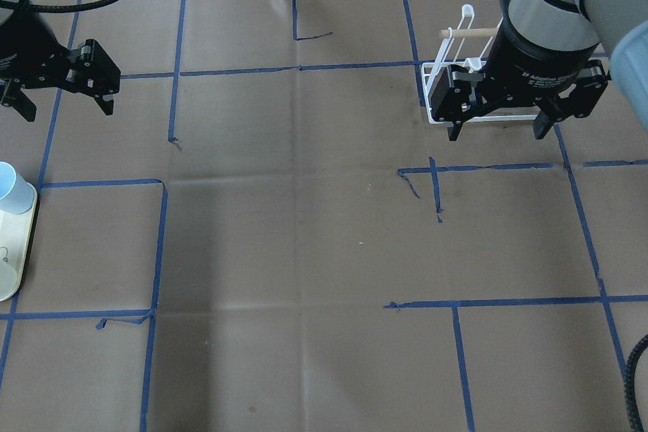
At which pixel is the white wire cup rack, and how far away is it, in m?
(464, 48), 0.975 m
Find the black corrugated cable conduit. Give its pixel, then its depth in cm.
(633, 358), 72.9 cm
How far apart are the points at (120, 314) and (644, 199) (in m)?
0.911
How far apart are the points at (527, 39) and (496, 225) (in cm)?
52.1
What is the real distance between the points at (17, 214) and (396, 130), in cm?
71.4
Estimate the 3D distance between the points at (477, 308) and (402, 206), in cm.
20.5
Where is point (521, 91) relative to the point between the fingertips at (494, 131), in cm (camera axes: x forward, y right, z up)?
-12.1, -2.9, 2.2
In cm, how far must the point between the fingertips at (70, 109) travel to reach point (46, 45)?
12.9
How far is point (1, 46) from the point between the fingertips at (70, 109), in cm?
15.7
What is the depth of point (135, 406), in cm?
74.1
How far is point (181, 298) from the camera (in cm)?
80.1
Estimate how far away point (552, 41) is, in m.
0.359
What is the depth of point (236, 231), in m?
0.845
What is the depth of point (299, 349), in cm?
75.9
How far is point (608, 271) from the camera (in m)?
0.784
